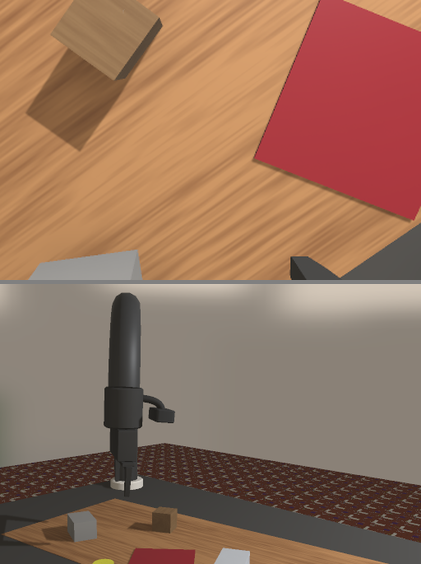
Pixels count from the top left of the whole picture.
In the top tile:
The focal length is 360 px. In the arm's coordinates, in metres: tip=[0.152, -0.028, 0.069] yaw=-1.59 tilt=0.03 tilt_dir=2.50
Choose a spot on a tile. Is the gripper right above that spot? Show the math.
Tile: at (369, 107)
Where the gripper would land: (159, 181)
Offset right in the image ≈ 0.129 m
Offset up in the image ≈ 0.048 m
Image right, in the arm's axes = (cos(yaw), sin(yaw)) = (cos(-1.59), sin(-1.59)) = (-0.019, -1.000)
Image up, in the arm's axes = (-sin(yaw), cos(yaw)) = (1.000, -0.019)
Move = offset right * image right + offset up * image up = 0.129 * (-0.019, -1.000) + 0.048 * (1.000, -0.019) = (0.046, -0.130) m
Target = tip + move = (0.152, -0.028) + (0.046, -0.130) = (0.198, -0.158) m
Distance to move = sqrt(0.046^2 + (-0.130)^2) = 0.138 m
Lined up (within 0.02 m)? 0.138 >= 0.02, so no
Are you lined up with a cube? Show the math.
Cube: at (107, 27)
Where the gripper would land: (159, 181)
Offset right in the image ≈ -0.025 m
Offset up in the image ≈ 0.092 m
Image right, in the arm's axes = (cos(yaw), sin(yaw)) = (cos(-1.59), sin(-1.59)) = (-0.019, -1.000)
Image up, in the arm's axes = (-sin(yaw), cos(yaw)) = (1.000, -0.019)
Move = offset right * image right + offset up * image up = -0.025 * (-0.019, -1.000) + 0.092 * (1.000, -0.019) = (0.092, 0.023) m
Target = tip + move = (0.152, -0.028) + (0.092, 0.023) = (0.244, -0.005) m
Distance to move = sqrt(0.092^2 + 0.023^2) = 0.095 m
Lined up (within 0.02 m)? 0.095 >= 0.02, so no
